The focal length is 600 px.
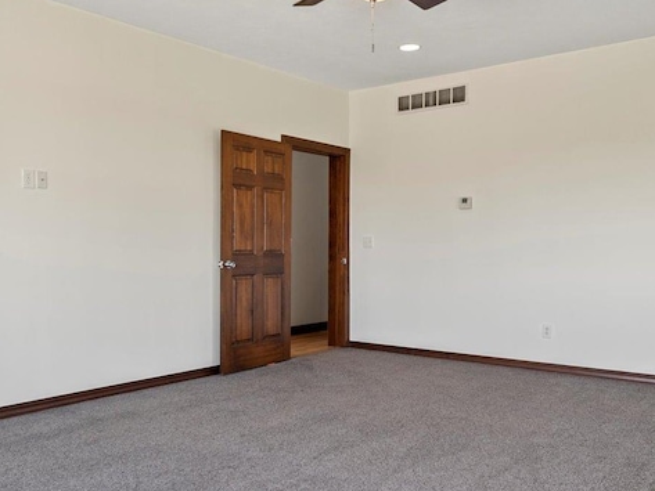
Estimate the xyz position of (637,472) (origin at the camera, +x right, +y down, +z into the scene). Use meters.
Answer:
(1.46, 1.07, 2.77)

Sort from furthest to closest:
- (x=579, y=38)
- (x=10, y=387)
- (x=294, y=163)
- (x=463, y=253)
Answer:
1. (x=294, y=163)
2. (x=463, y=253)
3. (x=579, y=38)
4. (x=10, y=387)

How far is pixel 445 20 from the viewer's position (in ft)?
14.1

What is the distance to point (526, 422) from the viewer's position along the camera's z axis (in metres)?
3.60

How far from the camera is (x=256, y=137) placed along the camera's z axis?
211 inches

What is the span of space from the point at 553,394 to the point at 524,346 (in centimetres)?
105

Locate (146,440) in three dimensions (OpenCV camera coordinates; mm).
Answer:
(-993, 1070, 3294)

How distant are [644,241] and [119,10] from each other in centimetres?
431

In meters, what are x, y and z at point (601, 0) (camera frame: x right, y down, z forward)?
(1.81, -1.61, 3.92)

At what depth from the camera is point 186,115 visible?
4.90 m

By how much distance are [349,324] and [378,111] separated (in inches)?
90.4

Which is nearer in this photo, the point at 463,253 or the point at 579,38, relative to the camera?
the point at 579,38

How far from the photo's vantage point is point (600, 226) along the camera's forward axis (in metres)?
4.93

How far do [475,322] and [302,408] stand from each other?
7.56ft

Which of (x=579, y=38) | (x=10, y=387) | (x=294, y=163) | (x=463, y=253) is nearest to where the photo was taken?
(x=10, y=387)

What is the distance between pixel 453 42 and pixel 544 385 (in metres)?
2.81

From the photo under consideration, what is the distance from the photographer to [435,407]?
3.96 metres

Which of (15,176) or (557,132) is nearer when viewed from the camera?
(15,176)

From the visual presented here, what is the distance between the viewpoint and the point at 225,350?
16.5ft

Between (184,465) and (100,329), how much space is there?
1.76m

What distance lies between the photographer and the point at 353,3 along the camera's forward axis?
400 cm

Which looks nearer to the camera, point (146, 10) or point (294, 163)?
point (146, 10)

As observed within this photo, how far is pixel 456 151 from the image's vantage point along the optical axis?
5.76 metres
